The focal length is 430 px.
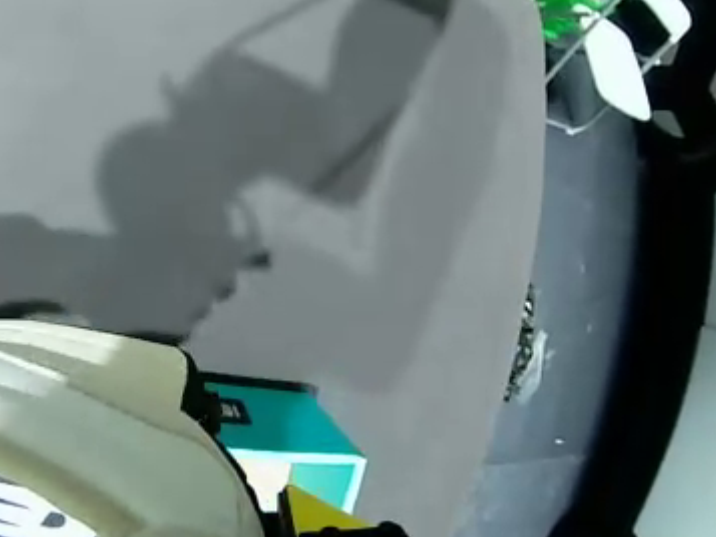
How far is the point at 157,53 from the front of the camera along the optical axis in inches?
13.53

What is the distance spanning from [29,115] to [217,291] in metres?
0.262

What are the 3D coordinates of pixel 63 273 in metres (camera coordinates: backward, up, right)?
(-0.321, 0.004, -0.266)

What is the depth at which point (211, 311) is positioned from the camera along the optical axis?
0.381 m

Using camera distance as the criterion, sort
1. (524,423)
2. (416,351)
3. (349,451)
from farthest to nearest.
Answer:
1. (524,423)
2. (416,351)
3. (349,451)

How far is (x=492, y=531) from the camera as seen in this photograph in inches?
64.64

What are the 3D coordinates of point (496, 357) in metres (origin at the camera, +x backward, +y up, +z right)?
(-0.527, -0.109, 0.184)

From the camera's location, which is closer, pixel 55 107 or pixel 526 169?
pixel 55 107

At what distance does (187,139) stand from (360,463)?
0.321m

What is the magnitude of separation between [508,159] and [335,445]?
40.8 cm

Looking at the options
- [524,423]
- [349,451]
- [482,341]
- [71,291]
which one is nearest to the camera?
[349,451]

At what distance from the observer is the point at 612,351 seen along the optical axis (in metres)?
1.863

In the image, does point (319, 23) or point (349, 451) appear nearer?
point (349, 451)

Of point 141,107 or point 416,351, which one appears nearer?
point 141,107

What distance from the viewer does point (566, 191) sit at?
163.3 cm

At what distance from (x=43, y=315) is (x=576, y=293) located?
1870 mm

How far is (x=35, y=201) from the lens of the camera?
0.306 m

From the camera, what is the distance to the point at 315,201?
1.364 ft

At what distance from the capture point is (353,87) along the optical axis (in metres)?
0.426

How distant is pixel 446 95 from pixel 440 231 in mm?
165

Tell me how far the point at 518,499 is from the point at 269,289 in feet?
6.106

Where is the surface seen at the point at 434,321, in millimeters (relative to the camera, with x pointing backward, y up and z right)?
(-481, -59, 88)

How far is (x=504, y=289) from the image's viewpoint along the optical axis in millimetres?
522
